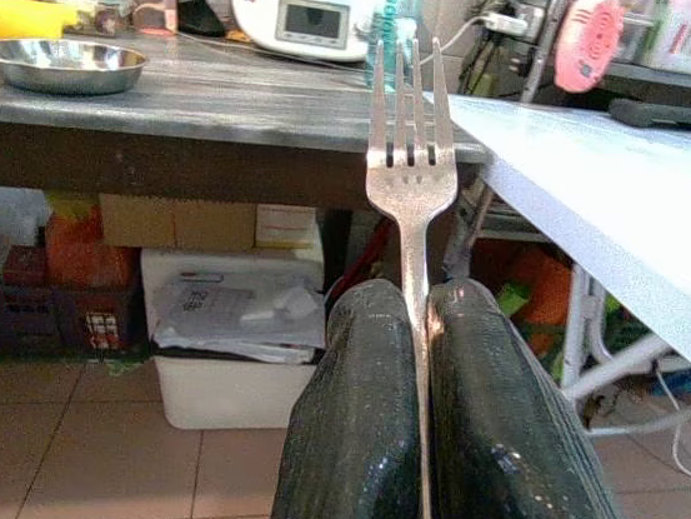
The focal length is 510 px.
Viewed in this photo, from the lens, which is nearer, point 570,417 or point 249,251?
point 570,417

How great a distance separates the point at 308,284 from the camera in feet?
3.656

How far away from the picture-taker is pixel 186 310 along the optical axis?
99.2 cm

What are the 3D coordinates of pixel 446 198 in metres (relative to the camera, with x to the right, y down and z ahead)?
(0.025, -0.015, 0.123)

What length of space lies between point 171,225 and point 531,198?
0.769 m

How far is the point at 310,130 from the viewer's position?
533 mm

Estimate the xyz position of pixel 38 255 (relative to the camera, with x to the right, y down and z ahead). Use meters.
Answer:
(-0.657, -0.008, 1.112)

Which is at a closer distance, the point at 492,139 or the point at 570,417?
the point at 570,417

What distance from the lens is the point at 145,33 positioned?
953mm

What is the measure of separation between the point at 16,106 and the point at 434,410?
0.549 m

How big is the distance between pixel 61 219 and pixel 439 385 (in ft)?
3.819

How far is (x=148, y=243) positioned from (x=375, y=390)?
1077 mm

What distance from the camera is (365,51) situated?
87.0 centimetres

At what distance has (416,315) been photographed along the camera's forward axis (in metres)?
0.101

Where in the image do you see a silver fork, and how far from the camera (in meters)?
(407, 161), 0.131 meters

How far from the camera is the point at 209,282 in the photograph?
1080mm

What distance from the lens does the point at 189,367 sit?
958 millimetres

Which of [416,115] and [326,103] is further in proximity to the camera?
[326,103]
